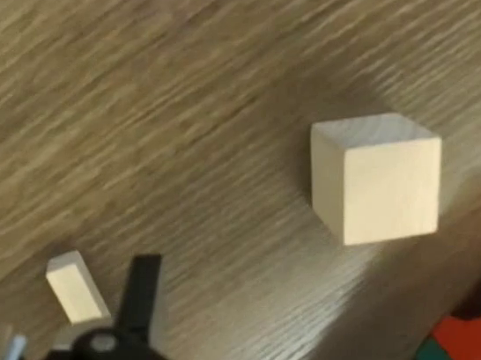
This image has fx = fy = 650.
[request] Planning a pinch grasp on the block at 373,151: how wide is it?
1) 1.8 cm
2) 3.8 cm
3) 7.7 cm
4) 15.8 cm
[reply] 2
